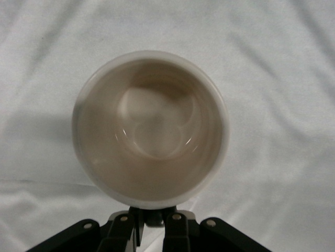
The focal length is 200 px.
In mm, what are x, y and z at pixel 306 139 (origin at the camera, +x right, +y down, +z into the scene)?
(165, 16, 241)

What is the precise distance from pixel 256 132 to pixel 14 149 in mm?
310

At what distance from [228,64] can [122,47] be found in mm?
129

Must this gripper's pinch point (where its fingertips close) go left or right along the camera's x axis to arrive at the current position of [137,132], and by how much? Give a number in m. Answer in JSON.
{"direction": "left", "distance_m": 0.019}

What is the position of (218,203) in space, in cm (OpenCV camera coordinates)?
(6.3, 9.6, 25.4)

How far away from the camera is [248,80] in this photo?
24.0 centimetres

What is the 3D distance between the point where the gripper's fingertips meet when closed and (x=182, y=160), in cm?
4.3

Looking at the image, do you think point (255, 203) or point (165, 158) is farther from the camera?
point (255, 203)

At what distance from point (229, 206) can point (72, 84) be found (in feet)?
0.82

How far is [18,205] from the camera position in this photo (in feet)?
0.89

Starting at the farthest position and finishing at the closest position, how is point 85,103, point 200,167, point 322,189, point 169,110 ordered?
point 322,189 → point 169,110 → point 200,167 → point 85,103

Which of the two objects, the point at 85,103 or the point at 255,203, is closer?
the point at 85,103

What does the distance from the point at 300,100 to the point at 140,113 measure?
189mm

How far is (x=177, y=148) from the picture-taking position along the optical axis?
0.20 meters

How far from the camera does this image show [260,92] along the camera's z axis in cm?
24.0

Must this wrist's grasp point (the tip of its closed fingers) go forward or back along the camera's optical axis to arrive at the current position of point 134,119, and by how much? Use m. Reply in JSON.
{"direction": "forward", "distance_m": 0.029}

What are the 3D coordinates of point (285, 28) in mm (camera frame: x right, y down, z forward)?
(135, -114, 232)

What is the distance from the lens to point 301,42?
0.23 meters

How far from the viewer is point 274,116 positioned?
241 mm

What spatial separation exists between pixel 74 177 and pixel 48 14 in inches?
8.06

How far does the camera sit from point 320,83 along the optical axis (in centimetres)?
23.5

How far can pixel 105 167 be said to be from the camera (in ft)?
0.49

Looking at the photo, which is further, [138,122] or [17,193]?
[17,193]

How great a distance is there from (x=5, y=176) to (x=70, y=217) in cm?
10.3

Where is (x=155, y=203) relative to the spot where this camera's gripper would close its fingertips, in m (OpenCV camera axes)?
(0.002, -0.008, -0.028)

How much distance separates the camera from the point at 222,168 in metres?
0.25

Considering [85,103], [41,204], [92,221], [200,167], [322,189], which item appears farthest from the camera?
[41,204]
